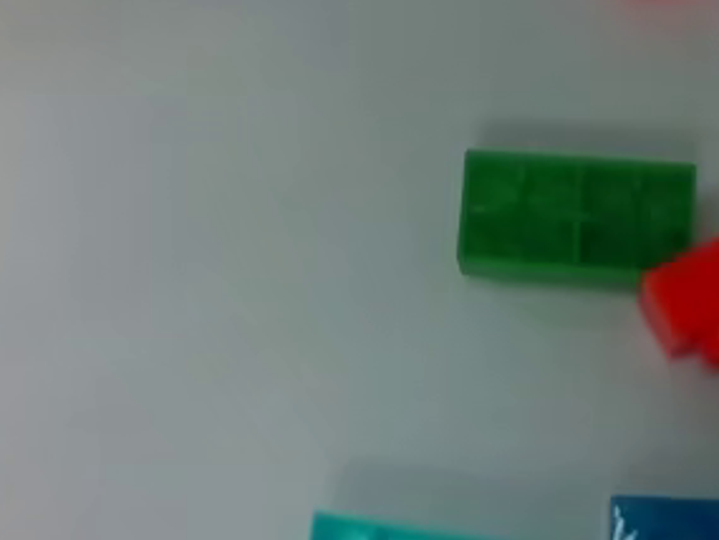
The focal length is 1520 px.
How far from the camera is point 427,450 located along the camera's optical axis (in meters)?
0.210

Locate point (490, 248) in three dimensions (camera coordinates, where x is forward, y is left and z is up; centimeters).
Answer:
(20.8, -1.8, 0.3)

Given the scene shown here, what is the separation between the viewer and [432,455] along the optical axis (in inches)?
8.27

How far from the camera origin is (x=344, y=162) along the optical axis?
22.3cm

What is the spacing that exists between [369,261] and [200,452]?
35 millimetres

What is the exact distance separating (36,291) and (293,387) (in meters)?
0.040

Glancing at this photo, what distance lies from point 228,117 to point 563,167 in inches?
2.01

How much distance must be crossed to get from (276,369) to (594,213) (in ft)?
0.163

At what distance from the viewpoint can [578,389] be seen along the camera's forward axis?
0.210 meters

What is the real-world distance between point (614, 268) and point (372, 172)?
0.040 meters

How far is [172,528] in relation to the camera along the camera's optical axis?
8.35 inches

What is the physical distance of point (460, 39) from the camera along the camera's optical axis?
226 mm

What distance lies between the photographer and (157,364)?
21.9 cm

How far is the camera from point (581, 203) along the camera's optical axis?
0.208 m

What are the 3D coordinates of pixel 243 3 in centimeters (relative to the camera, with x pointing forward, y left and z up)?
(23.2, 1.7, 4.0)

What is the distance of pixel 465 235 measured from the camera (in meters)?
0.209

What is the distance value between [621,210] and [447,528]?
0.162 feet

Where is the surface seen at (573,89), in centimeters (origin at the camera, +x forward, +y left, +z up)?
(22.2, -3.1, 2.7)
